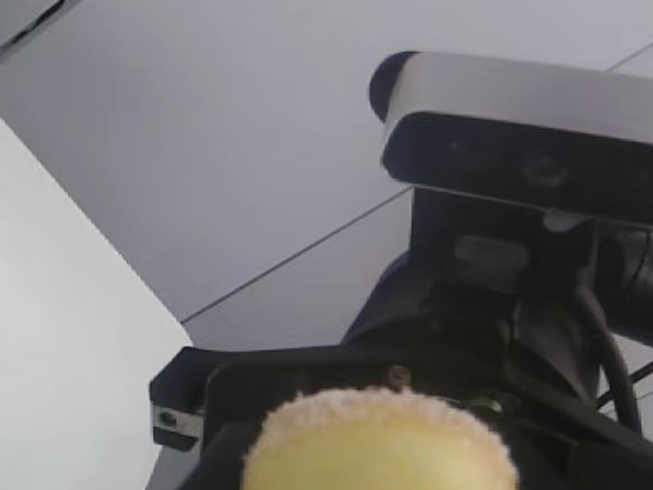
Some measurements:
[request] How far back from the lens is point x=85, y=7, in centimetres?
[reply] That's 78.8 centimetres.
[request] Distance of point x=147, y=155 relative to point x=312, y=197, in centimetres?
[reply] ~17.6 centimetres
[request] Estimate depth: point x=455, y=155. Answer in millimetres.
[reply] 194 millimetres, roughly.
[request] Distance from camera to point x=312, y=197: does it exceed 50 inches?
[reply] no
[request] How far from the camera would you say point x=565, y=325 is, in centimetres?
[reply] 22.0 centimetres, roughly.
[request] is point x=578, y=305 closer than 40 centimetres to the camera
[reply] yes
